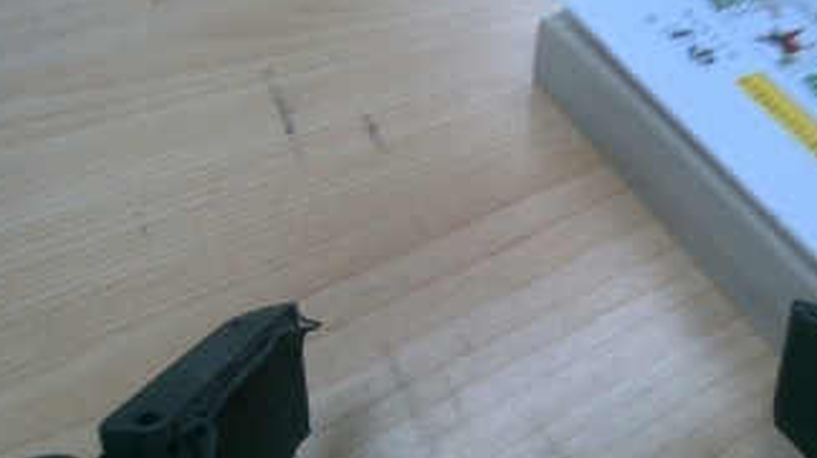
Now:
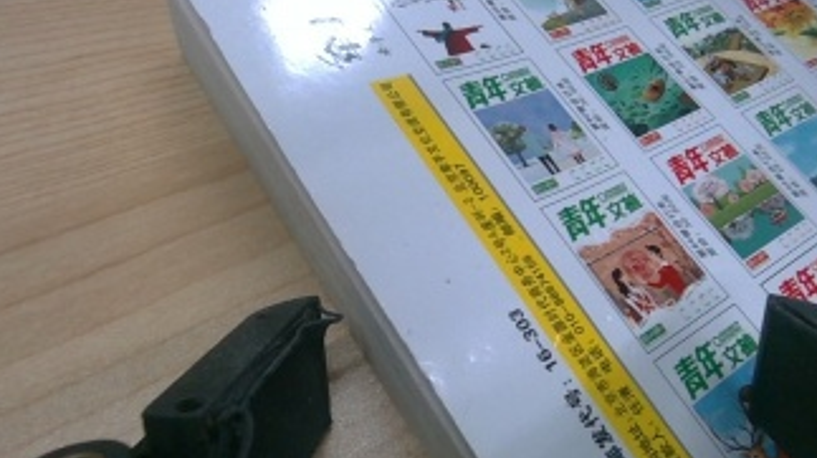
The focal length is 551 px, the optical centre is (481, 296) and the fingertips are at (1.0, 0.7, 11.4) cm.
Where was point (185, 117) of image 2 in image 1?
[548, 126]
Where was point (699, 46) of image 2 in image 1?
out of view
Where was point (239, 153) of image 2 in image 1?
[597, 150]
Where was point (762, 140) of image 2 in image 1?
out of view
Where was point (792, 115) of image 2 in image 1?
out of view
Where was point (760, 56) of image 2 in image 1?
out of view
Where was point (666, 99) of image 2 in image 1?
out of view
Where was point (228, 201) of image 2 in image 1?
[597, 189]
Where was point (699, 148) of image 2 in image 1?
out of view
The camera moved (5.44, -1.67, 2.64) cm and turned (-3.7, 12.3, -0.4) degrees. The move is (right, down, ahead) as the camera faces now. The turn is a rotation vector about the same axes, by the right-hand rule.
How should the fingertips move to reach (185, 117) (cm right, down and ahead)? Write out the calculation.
Same point in image 1: (548, 126)
Lens distortion: small
With the camera's turn undone = (548, 126) rotated by (3.7, -12.3, 0.4) degrees = (431, 87)
Shift in x = 431 − 185 = 246 px
Pixels from centre = 431 − 481 = -50 px
Depth = (focal length × move right − pixels from centre × move ahead) / shift = (551 × 5.44 − (-50) × 2.64) / 246 = (2997.44 − (-132)) / 246 = 3129.44 / 246 = 12.7 cm
Right of the camera = (x − centre x) × depth / focal length = (185 − 481) × 12.7 / 551 = -6.8 cm
Down from the camera = (y − centre y) × depth / focal length = (117 − 296) × 12.7 / 551 = -4.1 cm
From the fingertips = (right, down, depth) − fingertips = (-6.8, -4.1, 12.7) − (1.0, 0.7, 11.4) = (-7.8, -4.8, 1.3) cm
Between the fingers? no
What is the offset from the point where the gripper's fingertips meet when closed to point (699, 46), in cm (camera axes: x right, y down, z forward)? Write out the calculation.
Same point in image 1: out of view, so can't triangulate
Depth ≈ 14.6 cm
Right of the camera = (x − centre x) × depth / focal length = (699 − 481) × 14.6 / 551 = 5.8 cm
Down from the camera = (y − centre y) × depth / focal length = (46 − 296) × 14.6 / 551 = -6.6 cm
From the fingertips = (right, down, depth) − fingertips = (5.8, -6.6, 14.6) − (1.0, 0.7, 11.4) = (4.8, -7.3, 3.2) cm
Between the fingers? no
